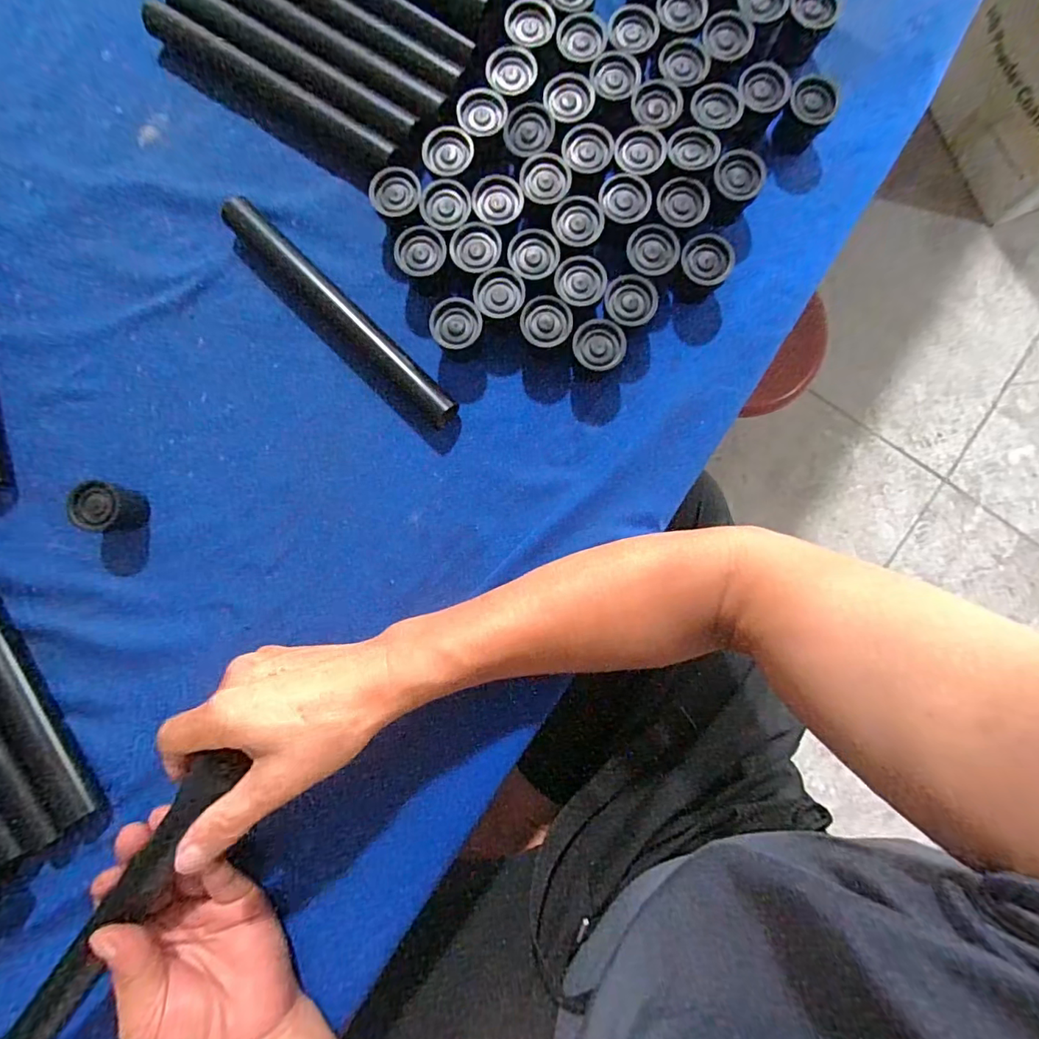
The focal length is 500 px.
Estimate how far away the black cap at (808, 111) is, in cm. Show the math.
Edges: (824, 78), (786, 156)
Actual size ≈ 6.2 cm
Size in pixels = √((824 − 786)² + (156 − 78)²) = 87 px
Depth = focal length × actual size ÷ size in pixels = 500 × 6.2 ÷ 87 = 35.6 cm
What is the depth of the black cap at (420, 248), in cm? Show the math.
Edges: (393, 251), (447, 251)
Actual size ≈ 3.9 cm
Size in pixels = 447 − 393 = 54 px
Depth = focal length × actual size ÷ size in pixels = 500 × 3.9 ÷ 54 = 36.1 cm
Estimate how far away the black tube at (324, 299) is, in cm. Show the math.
Edges: (222, 205), (448, 423)
Actual size ≈ 22.9 cm
Size in pixels = √((448 − 222)² + (423 − 205)²) = 314 px
Depth = focal length × actual size ÷ size in pixels = 500 × 22.9 ÷ 314 = 36.5 cm
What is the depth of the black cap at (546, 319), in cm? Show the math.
Edges: (519, 322), (573, 322)
Actual size ≈ 3.8 cm
Size in pixels = 573 − 519 = 54 px
Depth = focal length × actual size ÷ size in pixels = 500 × 3.8 ÷ 54 = 35.2 cm
